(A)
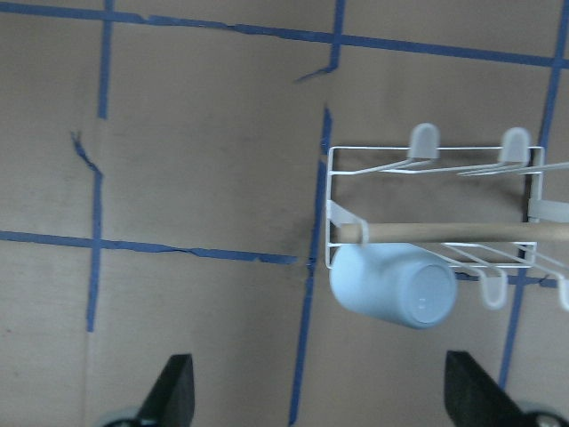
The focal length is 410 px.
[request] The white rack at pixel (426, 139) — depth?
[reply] Roughly 11.4 inches from the viewpoint.
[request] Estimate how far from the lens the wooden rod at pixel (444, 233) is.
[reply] Maybe 10.9 inches.
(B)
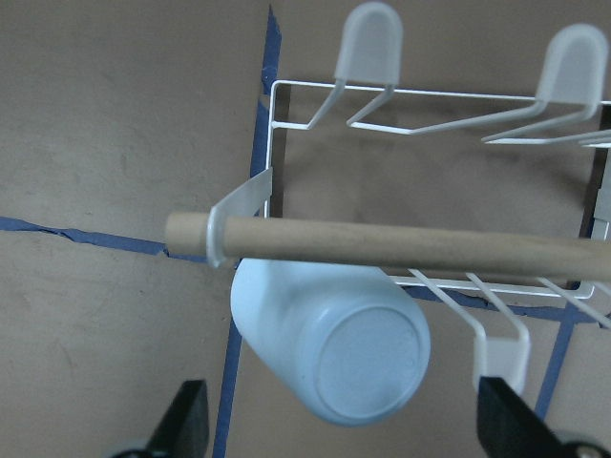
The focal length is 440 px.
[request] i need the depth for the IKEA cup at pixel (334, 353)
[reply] I'd say 6.1 inches.
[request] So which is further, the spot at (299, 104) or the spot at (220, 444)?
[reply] The spot at (220, 444) is farther.
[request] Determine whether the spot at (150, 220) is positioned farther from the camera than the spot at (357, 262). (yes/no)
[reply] Yes
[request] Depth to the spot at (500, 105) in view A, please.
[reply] I'd estimate 17.3 inches.
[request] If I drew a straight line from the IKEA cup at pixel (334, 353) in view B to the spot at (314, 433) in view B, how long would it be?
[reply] They're about 8.9 inches apart.
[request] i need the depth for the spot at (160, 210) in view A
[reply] It's 17.6 inches away.
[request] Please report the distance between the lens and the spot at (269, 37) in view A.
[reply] That's 16.8 inches.
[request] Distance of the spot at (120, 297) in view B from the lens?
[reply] It's about 12.9 inches away.
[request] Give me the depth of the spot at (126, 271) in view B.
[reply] Estimated at 12.7 inches.
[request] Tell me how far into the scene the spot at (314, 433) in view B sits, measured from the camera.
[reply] It's about 13.6 inches away.
